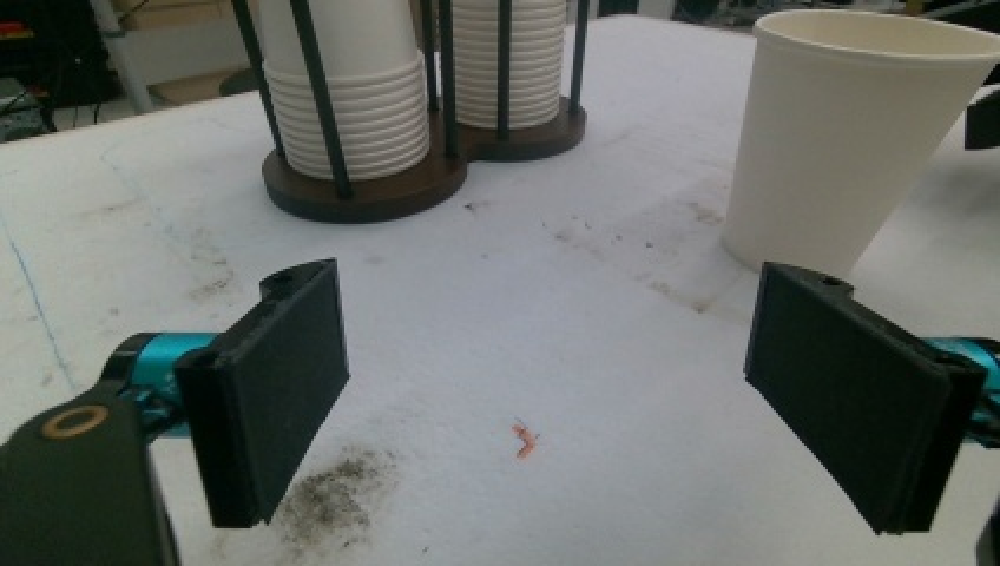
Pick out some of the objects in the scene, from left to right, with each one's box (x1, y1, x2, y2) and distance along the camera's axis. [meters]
- white paper cup: [259, 0, 417, 80], 0.217 m
- white paper cup: [262, 52, 422, 97], 0.226 m
- white paper cup: [271, 80, 425, 113], 0.228 m
- white paper cup: [274, 94, 425, 125], 0.239 m
- white paper cup: [276, 99, 427, 137], 0.237 m
- white paper cup: [278, 108, 427, 144], 0.240 m
- white paper cup: [281, 116, 427, 153], 0.240 m
- white paper cup: [283, 127, 427, 156], 0.242 m
- white paper cup: [285, 134, 427, 165], 0.248 m
- white paper cup: [288, 142, 429, 182], 0.257 m
- white paper cup: [455, 73, 561, 97], 0.294 m
- white paper cup: [455, 54, 561, 85], 0.291 m
- white paper cup: [455, 31, 564, 59], 0.291 m
- white paper cup: [455, 80, 561, 104], 0.305 m
- white paper cup: [455, 26, 564, 45], 0.280 m
- white paper cup: [455, 47, 564, 75], 0.287 m
- white paper cup: [458, 99, 559, 130], 0.303 m
- white paper cup: [722, 9, 1000, 276], 0.168 m

